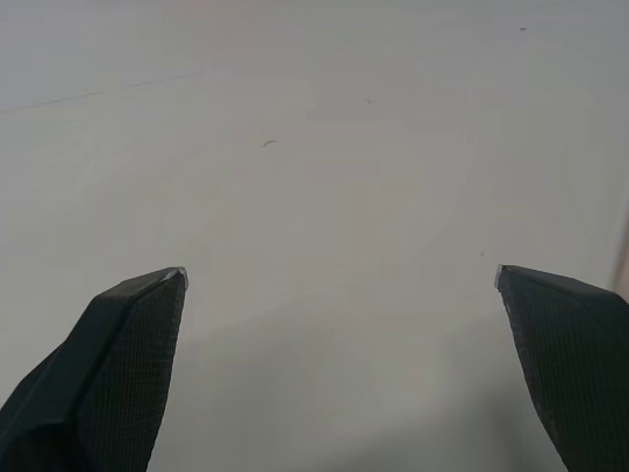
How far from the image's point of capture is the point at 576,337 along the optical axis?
2.95 inches

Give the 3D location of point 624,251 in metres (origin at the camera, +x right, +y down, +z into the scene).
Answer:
(0.105, 0.005, 0.156)

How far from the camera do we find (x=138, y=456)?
73 millimetres

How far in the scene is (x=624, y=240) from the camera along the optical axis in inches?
6.32

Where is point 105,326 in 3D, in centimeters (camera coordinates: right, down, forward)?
(-3.2, 1.4, 6.8)

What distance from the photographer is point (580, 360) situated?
0.243ft

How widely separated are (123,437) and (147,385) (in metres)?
0.010

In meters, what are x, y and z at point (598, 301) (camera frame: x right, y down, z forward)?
(0.046, 0.011, 0.074)

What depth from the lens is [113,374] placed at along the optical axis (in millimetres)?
65

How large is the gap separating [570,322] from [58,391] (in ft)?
0.259

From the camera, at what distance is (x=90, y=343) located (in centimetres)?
6.5

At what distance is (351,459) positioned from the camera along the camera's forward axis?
10.5cm

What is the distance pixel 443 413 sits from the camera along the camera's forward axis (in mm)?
111

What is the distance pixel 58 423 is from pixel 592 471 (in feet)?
0.255

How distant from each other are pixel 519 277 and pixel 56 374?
0.085 metres

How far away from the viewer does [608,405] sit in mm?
67
